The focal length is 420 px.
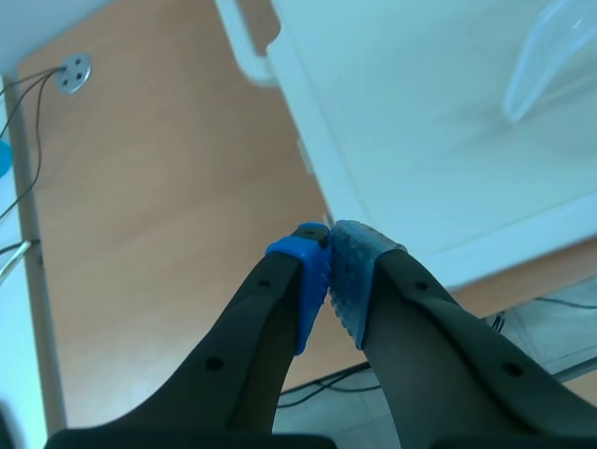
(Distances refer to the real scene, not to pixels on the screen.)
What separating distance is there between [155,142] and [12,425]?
0.443m

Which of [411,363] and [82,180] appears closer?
[411,363]

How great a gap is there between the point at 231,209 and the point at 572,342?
801 mm

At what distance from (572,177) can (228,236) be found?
39.6 centimetres

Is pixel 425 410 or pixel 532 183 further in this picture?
pixel 532 183

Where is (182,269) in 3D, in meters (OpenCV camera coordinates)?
(-0.155, 0.060, 0.556)

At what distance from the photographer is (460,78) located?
27.8cm

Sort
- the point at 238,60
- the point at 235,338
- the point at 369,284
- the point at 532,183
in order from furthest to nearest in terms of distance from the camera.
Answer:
the point at 238,60 > the point at 532,183 > the point at 369,284 > the point at 235,338

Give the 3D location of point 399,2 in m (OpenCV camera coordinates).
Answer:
(0.074, -0.162, 0.305)

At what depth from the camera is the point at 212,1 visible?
64.7 centimetres

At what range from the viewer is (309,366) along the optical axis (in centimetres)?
49.1

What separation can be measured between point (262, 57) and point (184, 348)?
0.368 m

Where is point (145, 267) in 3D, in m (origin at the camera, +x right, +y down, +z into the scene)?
(-0.212, 0.059, 0.572)

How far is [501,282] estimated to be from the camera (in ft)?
1.481

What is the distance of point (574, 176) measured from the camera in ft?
0.811

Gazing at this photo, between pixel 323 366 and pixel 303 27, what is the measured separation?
360 mm

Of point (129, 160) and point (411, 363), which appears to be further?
point (129, 160)

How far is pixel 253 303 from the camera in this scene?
0.085m

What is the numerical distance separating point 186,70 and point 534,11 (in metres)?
0.491

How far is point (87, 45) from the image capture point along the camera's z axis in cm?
70.8

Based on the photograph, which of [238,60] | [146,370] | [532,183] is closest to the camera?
[532,183]

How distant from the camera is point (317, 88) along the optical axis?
0.303m

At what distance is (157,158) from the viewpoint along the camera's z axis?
609mm
